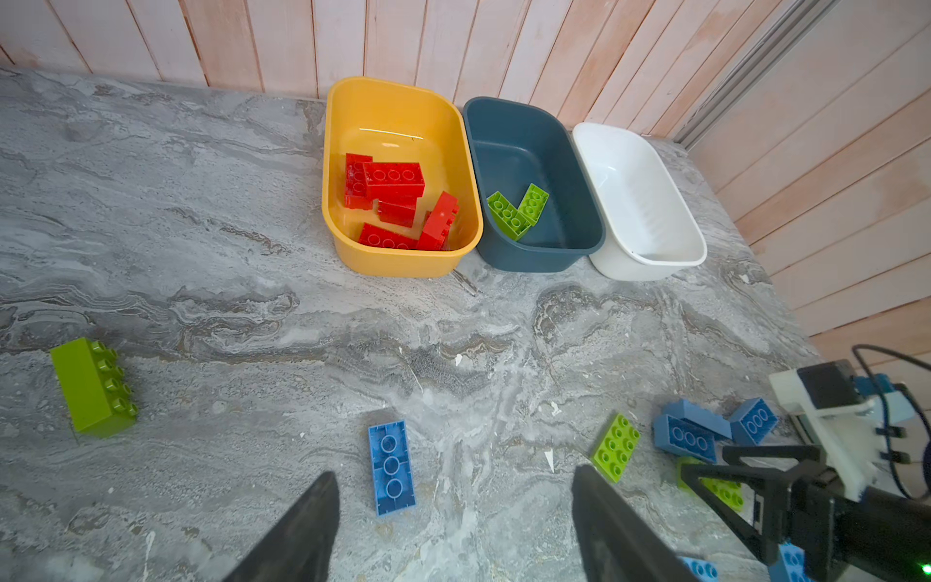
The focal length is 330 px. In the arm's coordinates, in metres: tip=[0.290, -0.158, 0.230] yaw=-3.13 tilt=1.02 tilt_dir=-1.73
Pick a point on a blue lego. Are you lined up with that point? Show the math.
Blue lego: at (393, 476)
Where the gripper would land if lowered vertically: (389, 493)
Offset right in the image ~ 0.002 m
Offset up in the image ~ 0.012 m
Image right, in the arm's axes = (cos(yaw), sin(yaw)) = (cos(-3.13), sin(-3.13)) = (-1.000, -0.012)
Image up, in the arm's axes = (-sin(yaw), cos(yaw)) = (0.012, -1.000)
Move = offset right * image right + offset up * image up = 0.002 * (-1.000, -0.012) + 0.012 * (0.012, -1.000) = (-0.002, -0.012) m
New position = tip + move = (0.290, -0.158) + (-0.002, -0.012) = (0.288, -0.170) m
Length of the move = sqrt((-0.002)**2 + (-0.012)**2) = 0.012 m
Lined up (within 0.02 m)? 0.012 < 0.02, so yes
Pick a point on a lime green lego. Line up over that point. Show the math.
Lime green lego: at (102, 409)
Where the gripper would land if lowered vertically: (389, 493)
Offset right in the image ~ -0.203 m
Offset up in the image ~ 0.046 m
Image right, in the arm's axes = (cos(yaw), sin(yaw)) = (cos(-3.13), sin(-3.13)) = (-1.000, -0.012)
Image up, in the arm's axes = (-sin(yaw), cos(yaw)) = (0.012, -1.000)
Move = offset right * image right + offset up * image up = -0.203 * (-1.000, -0.012) + 0.046 * (0.012, -1.000) = (0.204, -0.044) m
New position = tip + move = (0.290, -0.158) + (0.204, -0.044) = (0.494, -0.202) m
Length of the move = sqrt(0.204**2 + (-0.044)**2) = 0.209 m
Lined up before moving (within 0.02 m)? 0.209 >= 0.02, so no
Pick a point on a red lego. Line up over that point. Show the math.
Red lego: at (438, 225)
Where the gripper would land if lowered vertically: (389, 493)
Offset right in the image ~ 0.023 m
Offset up in the image ~ 0.230 m
Image right, in the arm's axes = (cos(yaw), sin(yaw)) = (cos(-3.13), sin(-3.13)) = (-1.000, -0.012)
Image up, in the arm's axes = (-sin(yaw), cos(yaw)) = (0.012, -1.000)
Move = offset right * image right + offset up * image up = 0.023 * (-1.000, -0.012) + 0.230 * (0.012, -1.000) = (-0.020, -0.230) m
New position = tip + move = (0.290, -0.158) + (-0.020, -0.230) = (0.270, -0.388) m
Length of the move = sqrt((-0.020)**2 + (-0.230)**2) = 0.231 m
Lined up before moving (within 0.02 m)? 0.231 >= 0.02, so no
